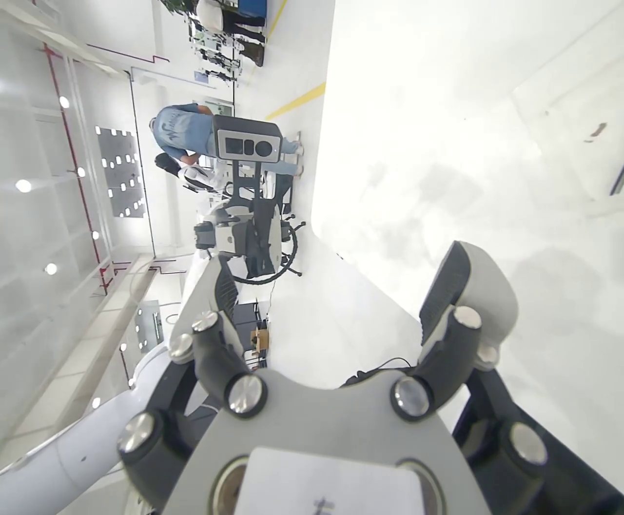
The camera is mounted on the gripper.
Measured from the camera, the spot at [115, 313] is 16.1 ft away.
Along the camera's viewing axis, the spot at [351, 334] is 5.5 ft out.
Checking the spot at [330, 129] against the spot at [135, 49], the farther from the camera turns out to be the spot at [135, 49].
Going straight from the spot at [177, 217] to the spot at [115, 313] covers 8.3 ft.
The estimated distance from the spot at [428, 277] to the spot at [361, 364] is 5.1 ft.
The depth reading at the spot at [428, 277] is 0.8 ft.
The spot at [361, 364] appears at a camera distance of 5.1 ft.
